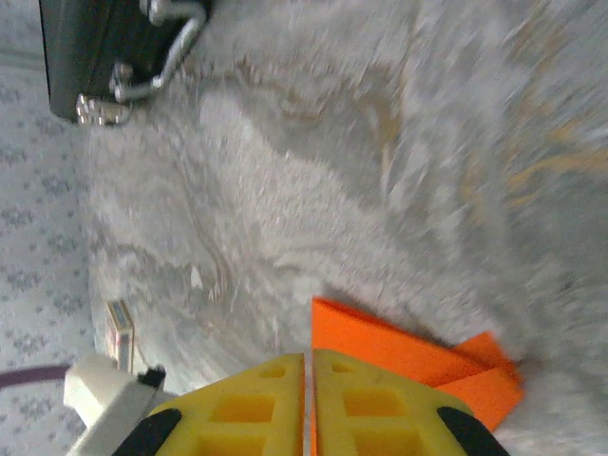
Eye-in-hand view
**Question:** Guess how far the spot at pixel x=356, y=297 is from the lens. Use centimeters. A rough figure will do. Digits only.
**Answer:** 15

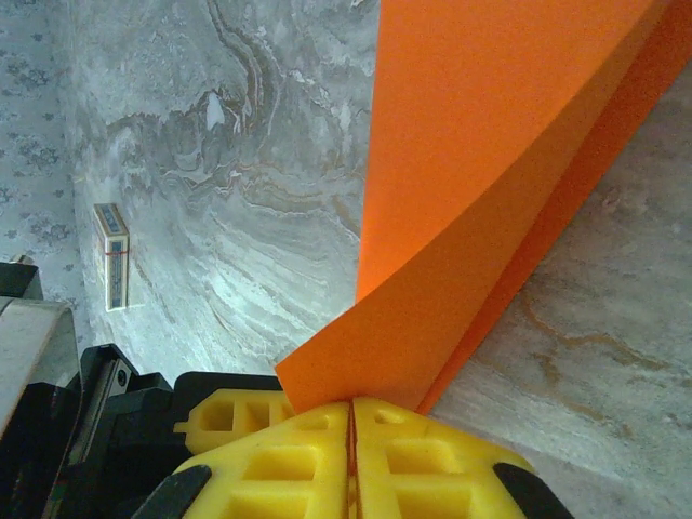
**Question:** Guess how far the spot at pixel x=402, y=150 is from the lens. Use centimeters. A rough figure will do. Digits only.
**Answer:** 12

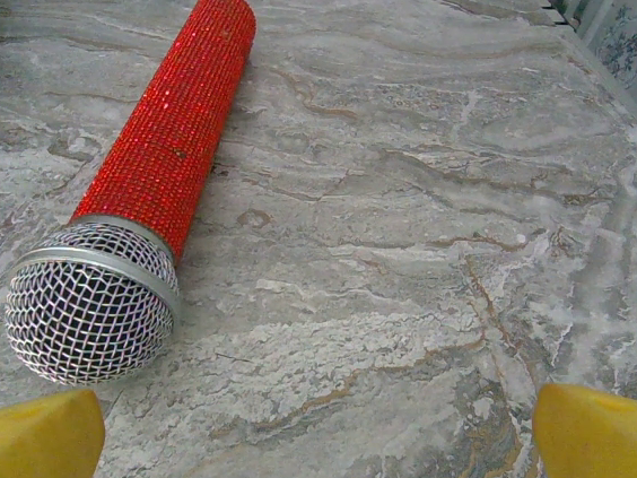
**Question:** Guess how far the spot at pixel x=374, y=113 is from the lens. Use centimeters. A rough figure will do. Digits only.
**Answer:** 26

